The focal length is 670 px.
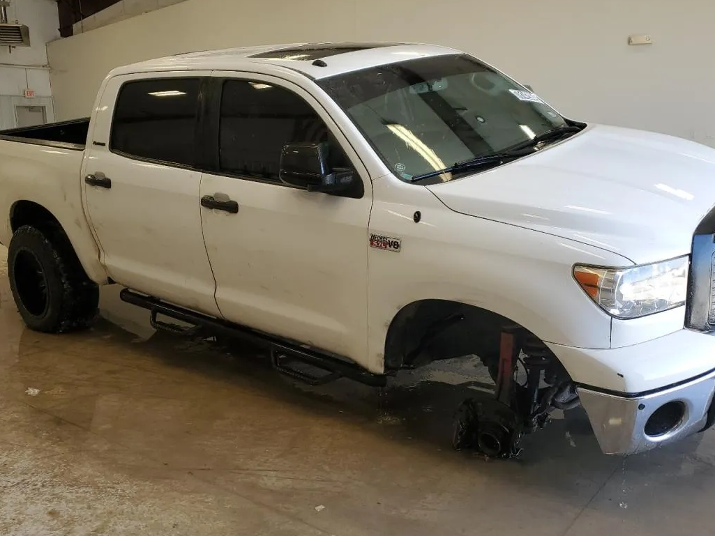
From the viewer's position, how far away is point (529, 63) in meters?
10.0

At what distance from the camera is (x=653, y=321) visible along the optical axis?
2.32 metres

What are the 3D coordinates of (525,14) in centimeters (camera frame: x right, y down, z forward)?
(253, -383, 989)

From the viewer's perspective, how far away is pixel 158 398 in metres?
3.92

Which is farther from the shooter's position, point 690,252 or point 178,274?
point 178,274

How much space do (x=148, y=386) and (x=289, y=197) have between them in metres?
1.69

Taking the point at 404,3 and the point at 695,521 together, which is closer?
the point at 695,521

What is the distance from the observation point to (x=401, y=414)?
3.59 m

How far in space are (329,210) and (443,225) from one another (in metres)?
0.60

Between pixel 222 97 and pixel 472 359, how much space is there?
2.22m

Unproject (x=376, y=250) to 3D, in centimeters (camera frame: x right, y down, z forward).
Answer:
(8, -7, 284)

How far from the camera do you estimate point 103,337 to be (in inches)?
196

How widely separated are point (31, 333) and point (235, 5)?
10.3m

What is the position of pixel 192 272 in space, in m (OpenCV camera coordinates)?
(-0.90, 0.03, 3.72)

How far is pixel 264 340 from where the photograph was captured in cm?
356

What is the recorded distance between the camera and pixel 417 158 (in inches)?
116

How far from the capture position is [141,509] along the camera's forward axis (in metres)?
2.84

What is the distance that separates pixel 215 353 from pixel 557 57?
296 inches

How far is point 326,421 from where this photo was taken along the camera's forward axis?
139 inches

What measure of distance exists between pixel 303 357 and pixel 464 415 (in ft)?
2.73

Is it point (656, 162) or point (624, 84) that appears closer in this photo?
point (656, 162)

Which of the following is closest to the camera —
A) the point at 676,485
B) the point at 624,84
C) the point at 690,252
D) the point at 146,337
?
the point at 690,252

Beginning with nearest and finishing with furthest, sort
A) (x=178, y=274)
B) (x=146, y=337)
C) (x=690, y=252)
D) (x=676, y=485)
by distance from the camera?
(x=690, y=252) → (x=676, y=485) → (x=178, y=274) → (x=146, y=337)
